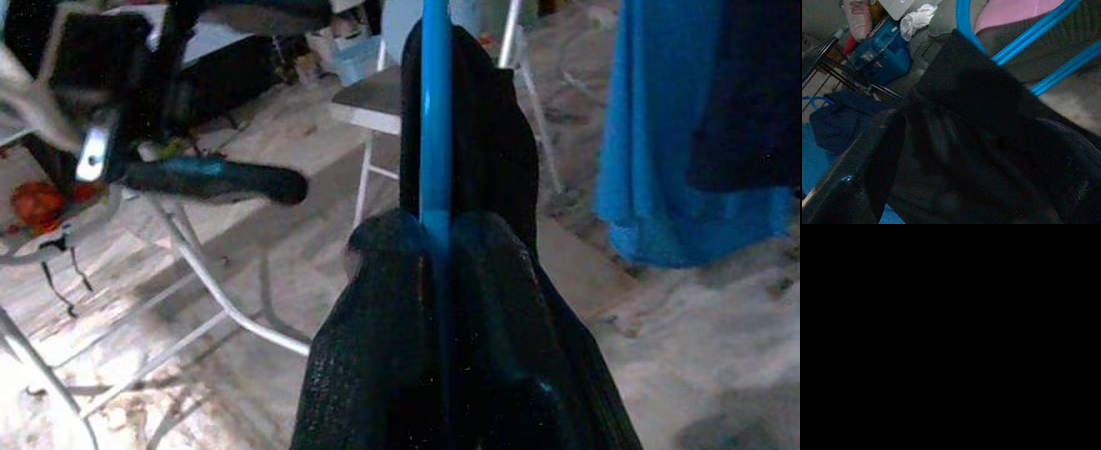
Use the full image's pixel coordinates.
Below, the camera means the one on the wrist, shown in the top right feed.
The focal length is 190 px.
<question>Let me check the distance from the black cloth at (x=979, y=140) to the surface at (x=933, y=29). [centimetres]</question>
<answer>87.6 cm.</answer>
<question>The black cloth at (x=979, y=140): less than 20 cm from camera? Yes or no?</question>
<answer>Yes.</answer>
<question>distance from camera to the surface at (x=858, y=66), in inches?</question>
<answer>48.3 in.</answer>
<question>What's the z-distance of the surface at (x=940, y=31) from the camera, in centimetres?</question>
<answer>87.3 cm.</answer>
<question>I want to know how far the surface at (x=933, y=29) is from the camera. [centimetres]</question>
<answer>88.8 cm.</answer>
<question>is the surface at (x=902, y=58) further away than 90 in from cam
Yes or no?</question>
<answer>No.</answer>
